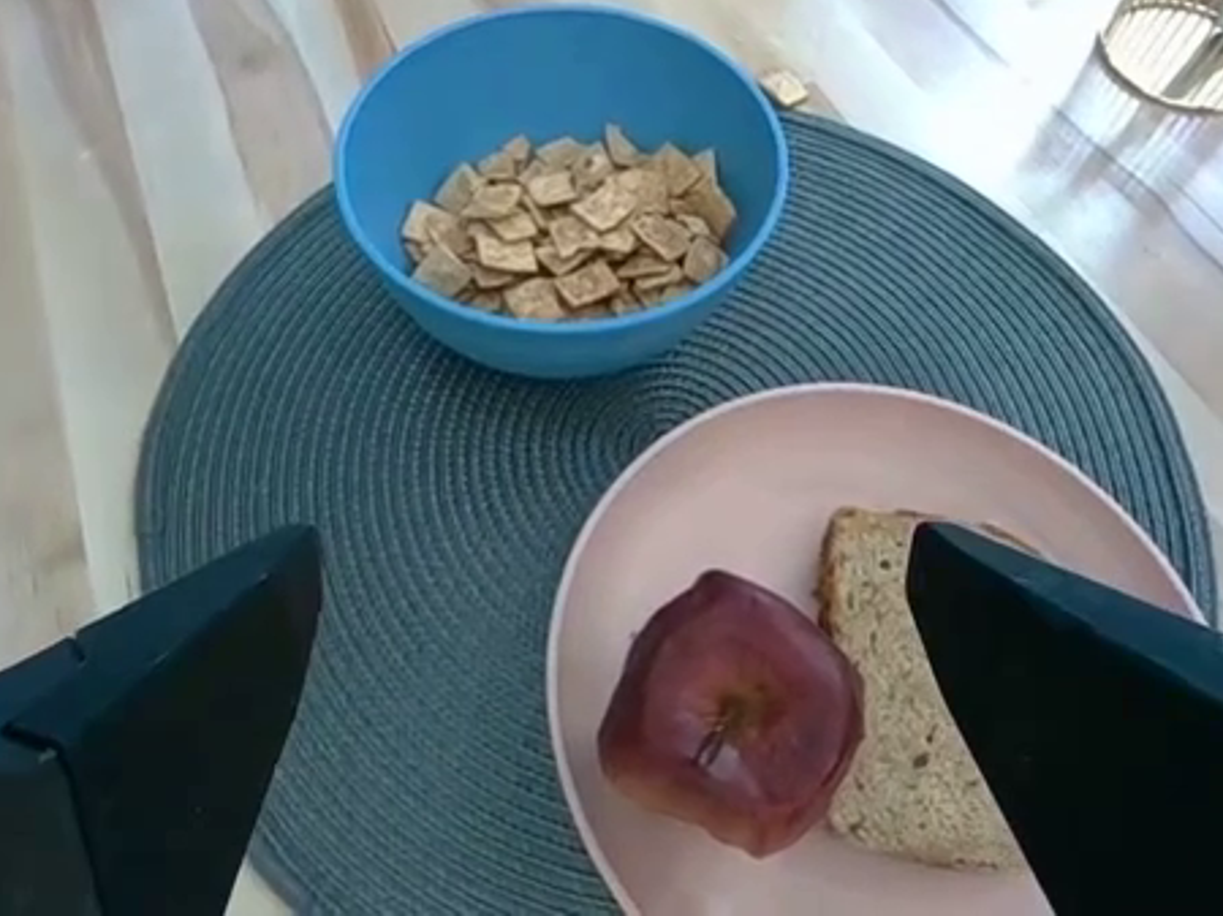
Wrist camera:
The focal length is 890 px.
With the gripper opened to 8 centimetres, will the apple at (735,713) fit between the fingers? Return a boolean.
Answer:
true
how far away is the apple at (735,713) from the camera in this shot
Reply in plain English.
Answer:
The estimated depth of the apple at (735,713) from the camera is 19.9 centimetres.
Given the toast slice at (917,808) and the pink plate at (724,498), return the one farther from the camera. Reply in plain English.
Answer:
Comparing the toast slice at (917,808) with the pink plate at (724,498), the object at greater depth is the pink plate.
